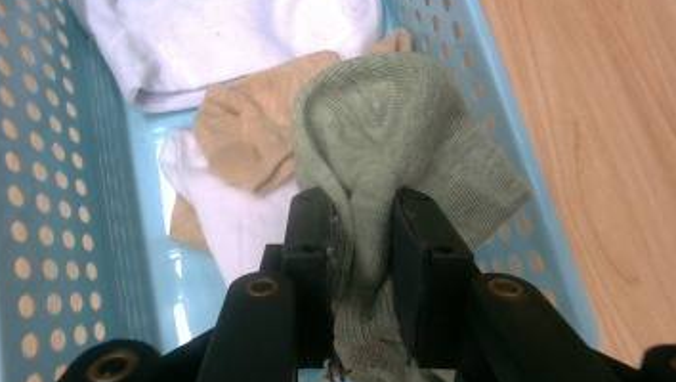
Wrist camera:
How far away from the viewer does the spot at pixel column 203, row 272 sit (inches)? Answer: It's about 8.8 inches away.
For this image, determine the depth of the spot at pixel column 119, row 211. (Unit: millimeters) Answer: It's roughly 229 millimeters from the lens.
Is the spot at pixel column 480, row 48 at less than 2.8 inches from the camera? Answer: No.
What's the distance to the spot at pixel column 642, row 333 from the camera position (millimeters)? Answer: The depth is 231 millimeters.
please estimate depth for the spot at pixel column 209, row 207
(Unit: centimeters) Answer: The camera is 20.8 centimeters from the spot at pixel column 209, row 207.
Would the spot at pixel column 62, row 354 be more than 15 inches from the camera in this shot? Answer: No.
